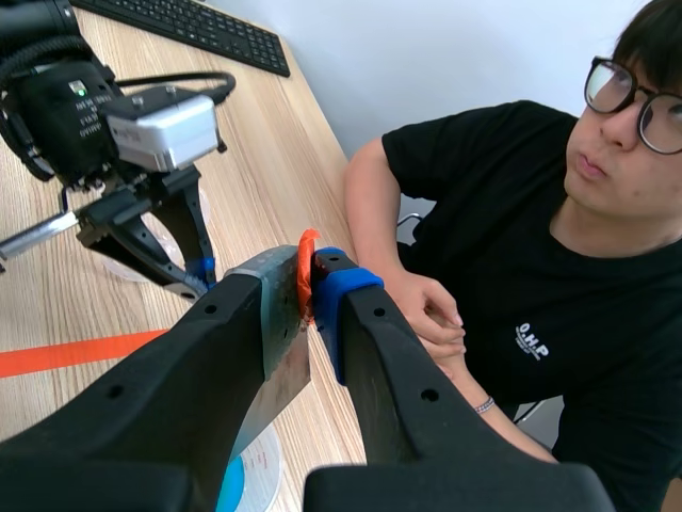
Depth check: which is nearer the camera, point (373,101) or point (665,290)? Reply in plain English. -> Point (665,290) is closest.
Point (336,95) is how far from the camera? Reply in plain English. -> Roughly 93.9 centimeters from the viewpoint.
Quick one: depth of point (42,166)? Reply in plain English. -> It's about 25.6 centimeters away.
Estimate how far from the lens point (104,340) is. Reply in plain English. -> About 35.9 centimeters.
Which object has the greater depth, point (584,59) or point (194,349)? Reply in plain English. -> Point (584,59) lies farther out.
